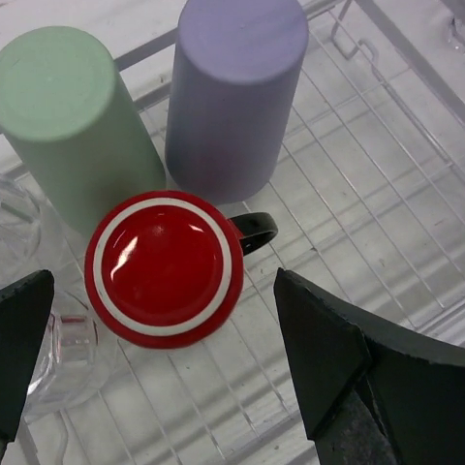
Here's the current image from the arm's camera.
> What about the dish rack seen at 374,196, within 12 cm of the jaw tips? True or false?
false
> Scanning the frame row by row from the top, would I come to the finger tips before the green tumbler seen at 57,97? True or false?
false
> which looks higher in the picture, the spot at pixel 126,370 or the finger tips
the finger tips
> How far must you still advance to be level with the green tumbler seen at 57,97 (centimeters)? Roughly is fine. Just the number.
7
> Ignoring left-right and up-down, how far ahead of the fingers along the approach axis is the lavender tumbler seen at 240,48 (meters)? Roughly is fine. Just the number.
0.09
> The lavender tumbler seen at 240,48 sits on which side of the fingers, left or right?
right
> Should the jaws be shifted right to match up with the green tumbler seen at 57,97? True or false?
false
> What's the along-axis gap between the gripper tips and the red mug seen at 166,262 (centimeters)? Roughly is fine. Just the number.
4
